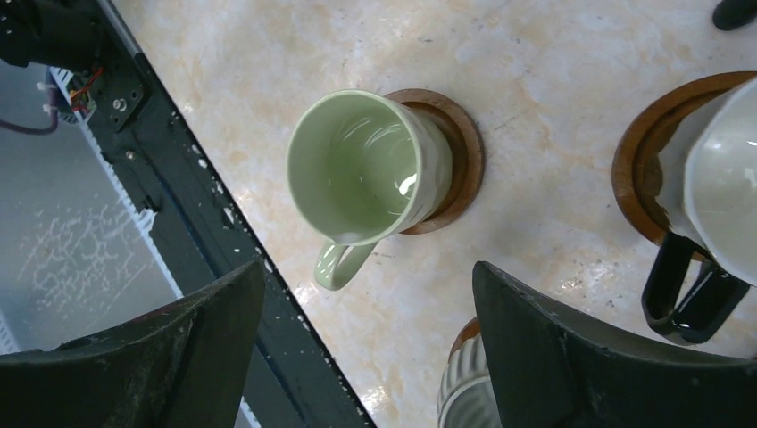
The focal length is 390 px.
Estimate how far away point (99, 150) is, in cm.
44.3
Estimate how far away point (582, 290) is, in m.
0.265
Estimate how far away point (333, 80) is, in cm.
32.2
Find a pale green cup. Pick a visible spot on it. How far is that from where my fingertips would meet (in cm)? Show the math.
Where the fingertips would meet: at (368, 270), depth: about 14.9 cm
Pale green cup: at (369, 160), depth: about 29.8 cm
Forward = object depth - fingertip depth = 29.8 - 14.9 = 14.9 cm
Right of the fingertips: about -0.3 cm
Down from the fingertips: about -6.4 cm
Total distance = sqrt(forward^2 + right^2 + down^2) = sqrt(14.9^2 + (-0.3)^2 + (-6.4)^2) = 16.2 cm
